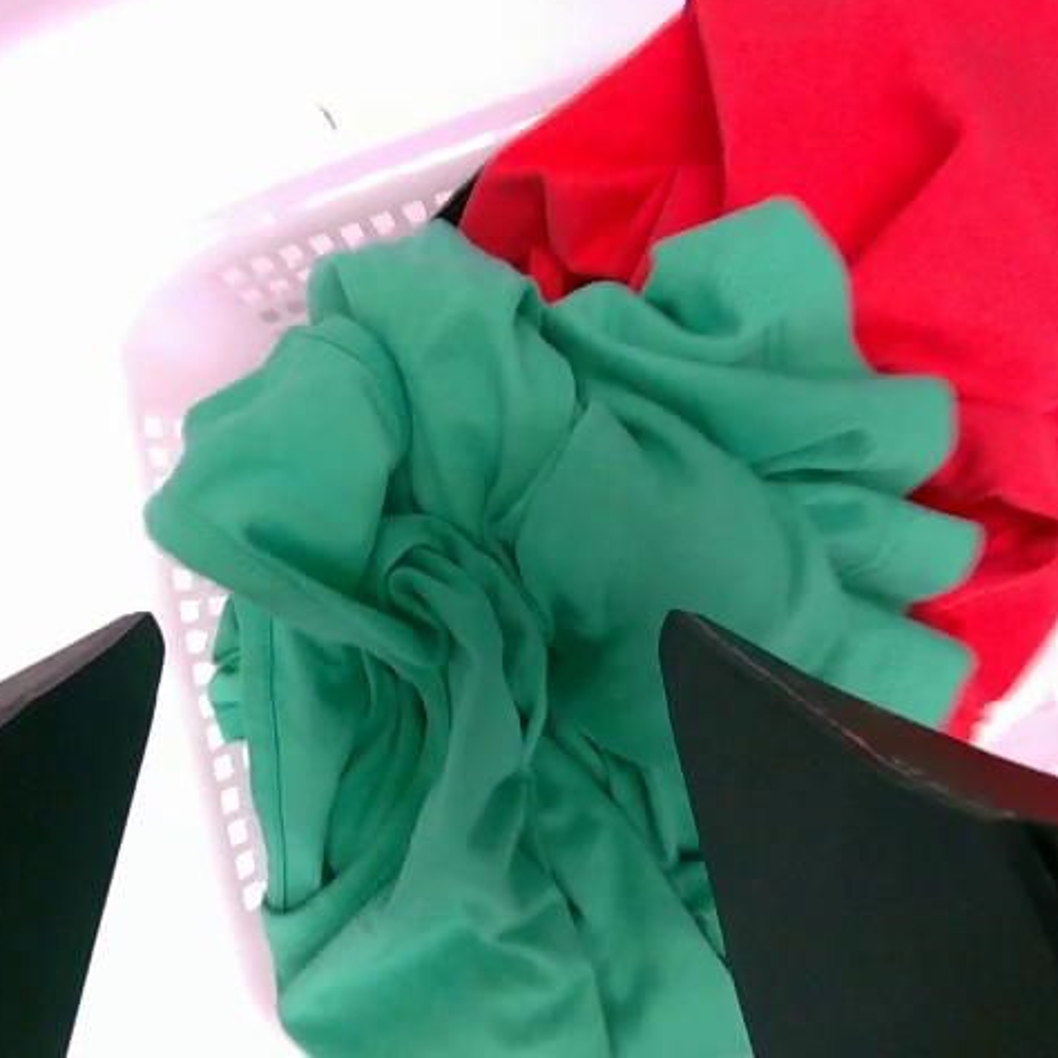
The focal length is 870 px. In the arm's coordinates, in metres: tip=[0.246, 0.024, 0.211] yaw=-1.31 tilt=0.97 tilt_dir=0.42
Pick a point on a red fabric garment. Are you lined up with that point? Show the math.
Red fabric garment: pixel (945, 126)
Where the gripper would land, going straight down: (533, 610)
Gap right in the picture ≈ 0.109 m
Gap up in the picture ≈ 0.111 m
Picture right, in the arm's axes = (cos(yaw), sin(yaw)) = (cos(-1.31), sin(-1.31)) = (0.258, -0.966)
Picture up, in the arm's axes = (-sin(yaw), cos(yaw)) = (0.966, 0.258)
Move = gap right × picture right + gap up × picture up = 0.109 × (0.258, -0.966) + 0.111 × (0.966, 0.258) = (0.135, -0.077) m
New position = tip + move = (0.246, 0.024) + (0.135, -0.077) = (0.381, -0.053) m
Distance to move = √(0.135² + (-0.077)²) = 0.155 m
Lined up (within 0.02 m)? 0.155 ≥ 0.02, so no
